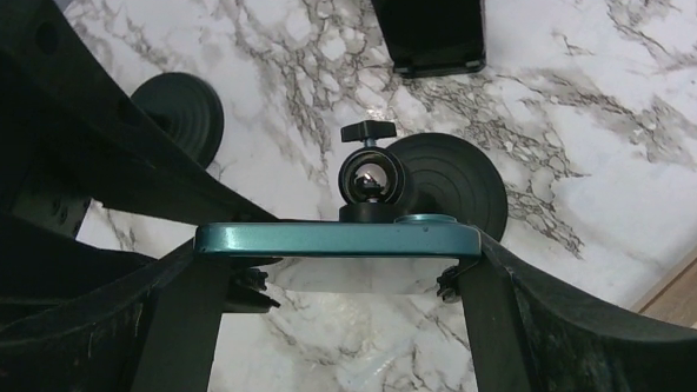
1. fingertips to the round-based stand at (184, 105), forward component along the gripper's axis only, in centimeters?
24.3 centimeters.
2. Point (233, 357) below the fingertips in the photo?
Yes.
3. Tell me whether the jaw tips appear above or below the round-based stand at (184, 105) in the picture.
Below.
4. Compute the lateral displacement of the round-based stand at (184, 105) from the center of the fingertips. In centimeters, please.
15.8 centimeters to the left.
